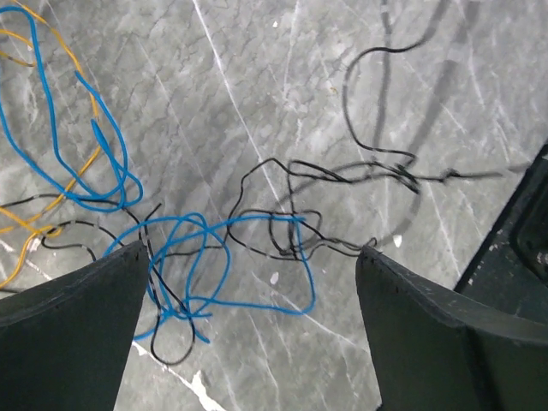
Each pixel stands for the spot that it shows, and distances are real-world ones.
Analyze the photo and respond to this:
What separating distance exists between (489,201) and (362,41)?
0.181 meters

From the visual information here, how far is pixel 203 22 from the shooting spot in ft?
0.763

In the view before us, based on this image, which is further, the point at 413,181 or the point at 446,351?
the point at 413,181

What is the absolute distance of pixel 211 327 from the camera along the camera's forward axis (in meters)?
0.231

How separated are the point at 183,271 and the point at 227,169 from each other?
7.0cm

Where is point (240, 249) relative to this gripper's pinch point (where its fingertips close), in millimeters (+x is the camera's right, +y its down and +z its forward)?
(-13, 10, 90)

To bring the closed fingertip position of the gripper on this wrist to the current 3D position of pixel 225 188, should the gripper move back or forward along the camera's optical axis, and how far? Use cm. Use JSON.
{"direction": "forward", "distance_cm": 8.7}

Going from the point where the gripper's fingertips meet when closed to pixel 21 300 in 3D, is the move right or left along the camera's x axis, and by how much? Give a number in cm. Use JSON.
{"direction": "left", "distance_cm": 5.1}

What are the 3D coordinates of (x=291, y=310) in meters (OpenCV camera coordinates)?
(0.012, 0.072, 0.253)

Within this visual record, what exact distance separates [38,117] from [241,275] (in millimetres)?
147

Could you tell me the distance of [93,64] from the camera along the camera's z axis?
207mm

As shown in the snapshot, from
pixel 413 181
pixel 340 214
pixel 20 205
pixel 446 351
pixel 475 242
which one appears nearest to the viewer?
pixel 446 351

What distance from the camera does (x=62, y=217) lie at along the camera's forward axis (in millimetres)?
199

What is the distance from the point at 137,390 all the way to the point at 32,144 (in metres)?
0.151

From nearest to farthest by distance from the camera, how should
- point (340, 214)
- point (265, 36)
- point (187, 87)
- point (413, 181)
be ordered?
point (187, 87), point (265, 36), point (340, 214), point (413, 181)

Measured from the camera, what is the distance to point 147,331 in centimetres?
21.6

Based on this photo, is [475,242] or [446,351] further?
[475,242]

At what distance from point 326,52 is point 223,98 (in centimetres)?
8.7

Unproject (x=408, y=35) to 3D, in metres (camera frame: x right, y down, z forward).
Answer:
(0.108, -0.137, 0.298)

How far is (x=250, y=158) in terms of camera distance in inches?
9.57

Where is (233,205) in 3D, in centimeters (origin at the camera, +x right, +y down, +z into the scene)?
(-2.6, 0.0, 23.8)

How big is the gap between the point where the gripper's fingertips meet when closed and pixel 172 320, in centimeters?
10.3

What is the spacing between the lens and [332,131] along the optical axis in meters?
0.268

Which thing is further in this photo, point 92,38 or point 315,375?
point 315,375

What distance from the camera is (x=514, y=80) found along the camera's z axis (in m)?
0.348

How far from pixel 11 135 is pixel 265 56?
0.519ft

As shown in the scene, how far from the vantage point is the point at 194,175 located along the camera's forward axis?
22.9 cm
